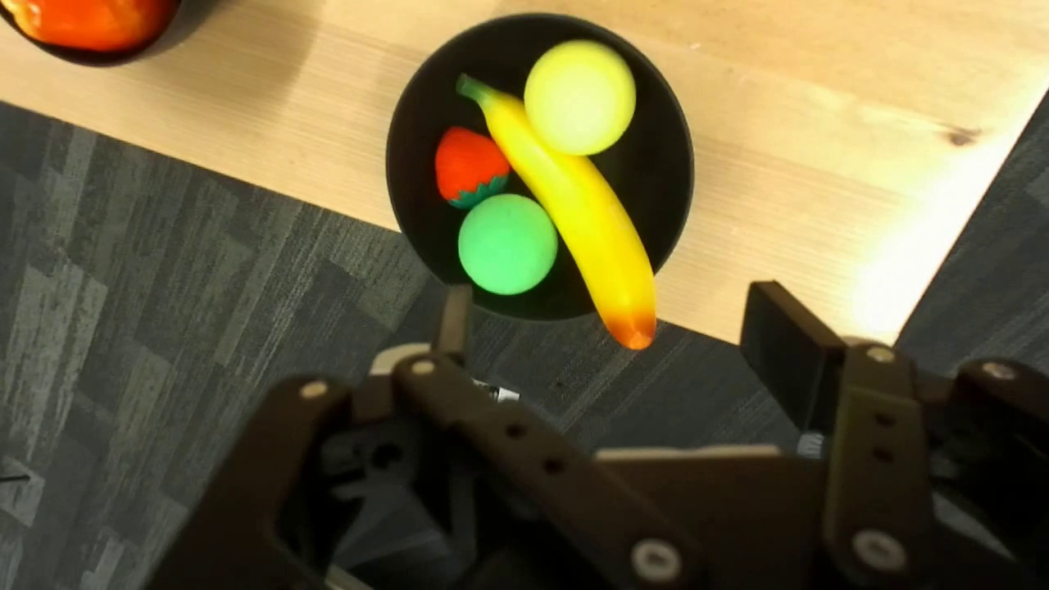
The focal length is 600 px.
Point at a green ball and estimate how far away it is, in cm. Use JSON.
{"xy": [508, 234], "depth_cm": 34.6}
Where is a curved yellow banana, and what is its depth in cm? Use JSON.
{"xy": [569, 187], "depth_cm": 32.6}
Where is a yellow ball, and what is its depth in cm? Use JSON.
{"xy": [580, 95], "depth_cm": 30.7}
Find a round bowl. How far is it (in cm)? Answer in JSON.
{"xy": [493, 52], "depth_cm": 34.1}
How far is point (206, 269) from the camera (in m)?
1.528
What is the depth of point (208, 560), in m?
0.075
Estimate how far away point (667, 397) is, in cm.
130.2
